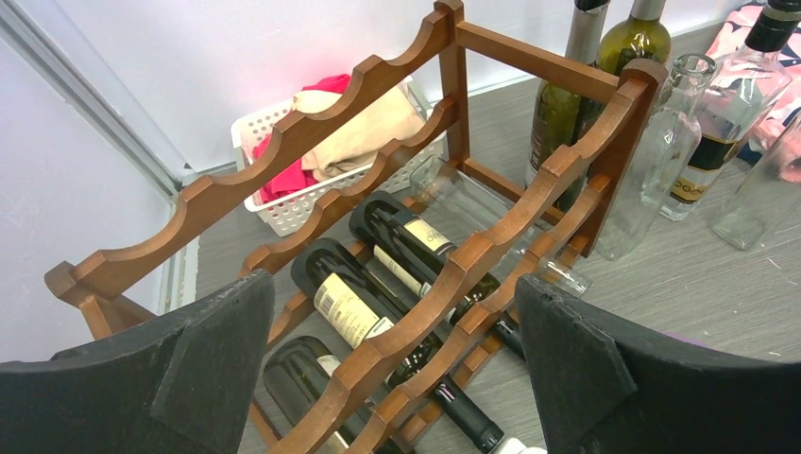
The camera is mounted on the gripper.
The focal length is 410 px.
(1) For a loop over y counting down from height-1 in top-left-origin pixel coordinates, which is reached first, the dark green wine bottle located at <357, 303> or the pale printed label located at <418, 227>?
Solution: the dark green wine bottle
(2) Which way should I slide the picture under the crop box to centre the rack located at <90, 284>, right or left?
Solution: right
